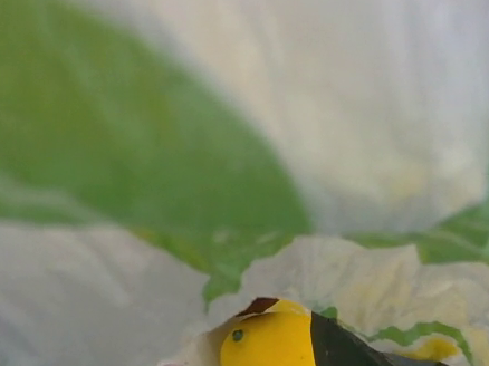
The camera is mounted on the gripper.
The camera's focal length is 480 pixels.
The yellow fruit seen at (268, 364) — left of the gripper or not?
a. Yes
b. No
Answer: b
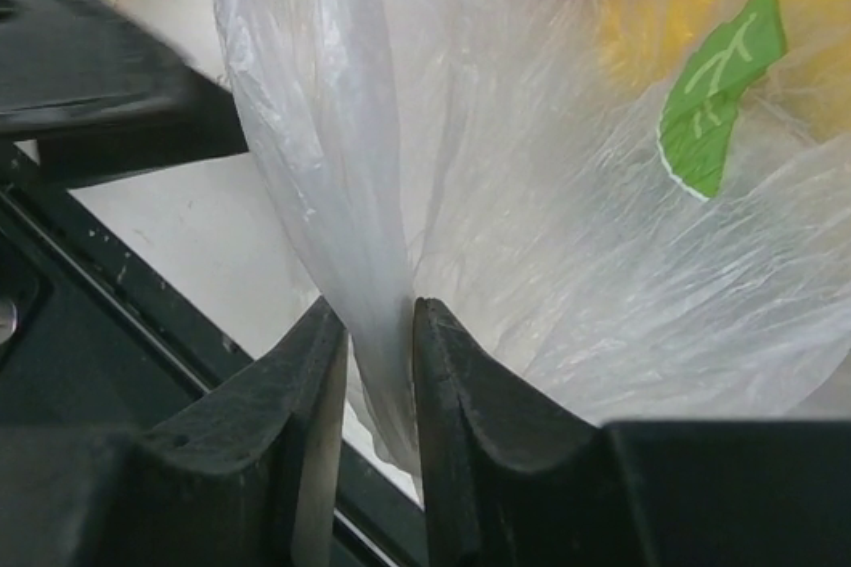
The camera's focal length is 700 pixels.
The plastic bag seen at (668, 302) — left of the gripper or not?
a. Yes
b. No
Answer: b
